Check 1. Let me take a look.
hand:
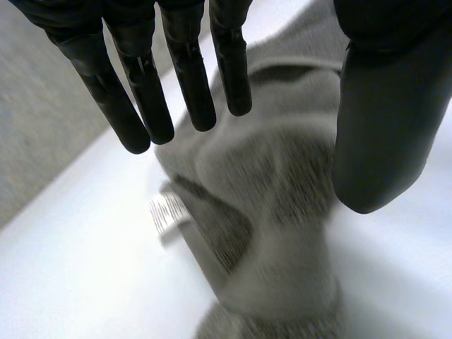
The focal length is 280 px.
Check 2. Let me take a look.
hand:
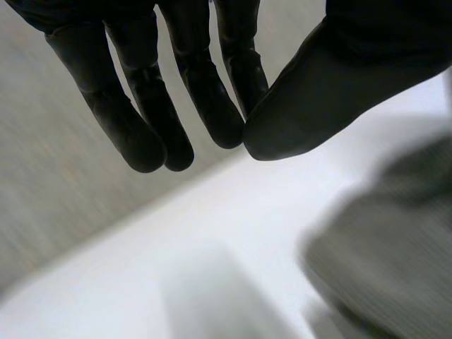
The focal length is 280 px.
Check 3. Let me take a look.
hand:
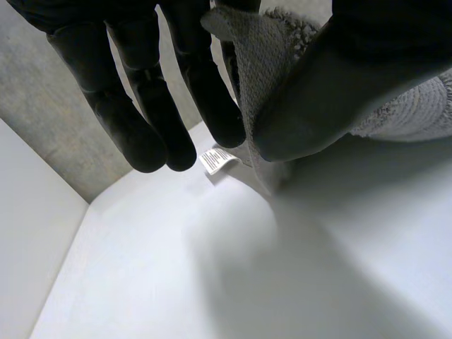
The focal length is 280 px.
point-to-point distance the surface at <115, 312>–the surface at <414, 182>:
26.9 centimetres
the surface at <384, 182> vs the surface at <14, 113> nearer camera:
The surface at <384, 182>
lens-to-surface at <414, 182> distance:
18.7 centimetres
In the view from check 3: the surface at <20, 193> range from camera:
47.1 centimetres
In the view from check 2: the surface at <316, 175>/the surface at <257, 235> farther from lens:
The surface at <316, 175>
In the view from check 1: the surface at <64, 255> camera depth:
38.0 centimetres
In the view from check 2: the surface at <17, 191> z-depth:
53.6 centimetres
